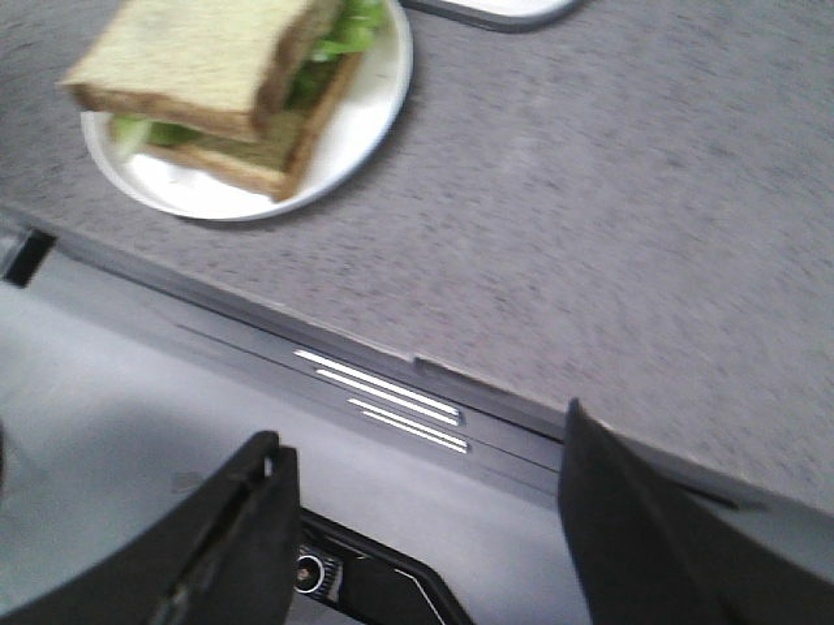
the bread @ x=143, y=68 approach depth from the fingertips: 228 mm
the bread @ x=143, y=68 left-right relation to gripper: left
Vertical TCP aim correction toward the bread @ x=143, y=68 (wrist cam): up
